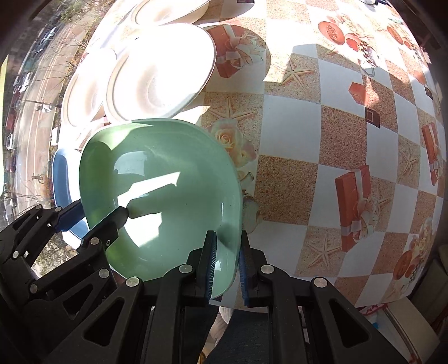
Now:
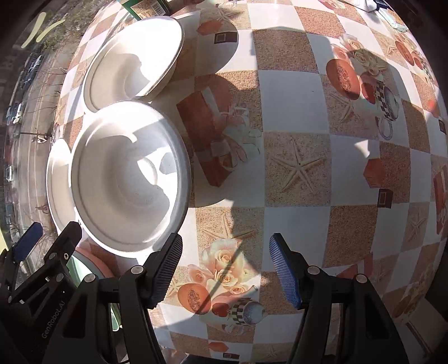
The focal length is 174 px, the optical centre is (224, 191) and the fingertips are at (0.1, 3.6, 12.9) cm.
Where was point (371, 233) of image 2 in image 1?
[364, 144]
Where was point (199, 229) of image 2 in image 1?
[205, 110]
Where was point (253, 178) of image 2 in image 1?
[256, 74]
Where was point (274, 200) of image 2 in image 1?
[272, 90]
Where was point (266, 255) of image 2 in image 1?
[264, 137]
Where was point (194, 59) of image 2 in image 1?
[220, 9]
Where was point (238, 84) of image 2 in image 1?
[251, 24]
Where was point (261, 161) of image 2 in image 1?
[263, 65]
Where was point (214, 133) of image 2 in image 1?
[229, 47]
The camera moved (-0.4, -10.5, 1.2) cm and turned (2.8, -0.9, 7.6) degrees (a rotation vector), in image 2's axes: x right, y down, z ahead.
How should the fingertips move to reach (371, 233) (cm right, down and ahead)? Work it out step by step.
In image 1: (364, 144)
Lens distortion: too large to triangulate
Depth by eye: about 12.5 cm
Right of the camera: about 14.9 cm
Down from the camera: about 4.3 cm
Offset = (right, down, depth) - fingertips = (14.9, 4.3, 12.5) - (0.1, 3.6, 12.9) = (14.8, 0.7, -0.4) cm
Is that point where the fingertips would close? no
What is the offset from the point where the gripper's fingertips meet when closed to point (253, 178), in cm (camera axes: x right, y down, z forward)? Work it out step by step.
In image 1: (256, 74)
Lens distortion: too large to triangulate
Depth by eye: about 14.0 cm
Right of the camera = (x - centre x) * depth / focal length = (253 - 224) * 14.0 / 174 = 2.3 cm
Down from the camera = (y - centre y) * depth / focal length = (178 - 191) * 14.0 / 174 = -1.0 cm
Offset = (right, down, depth) - fingertips = (2.3, -1.0, 14.0) - (0.1, 3.6, 12.9) = (2.2, -4.6, 1.1) cm
Is that point where the fingertips would close? no
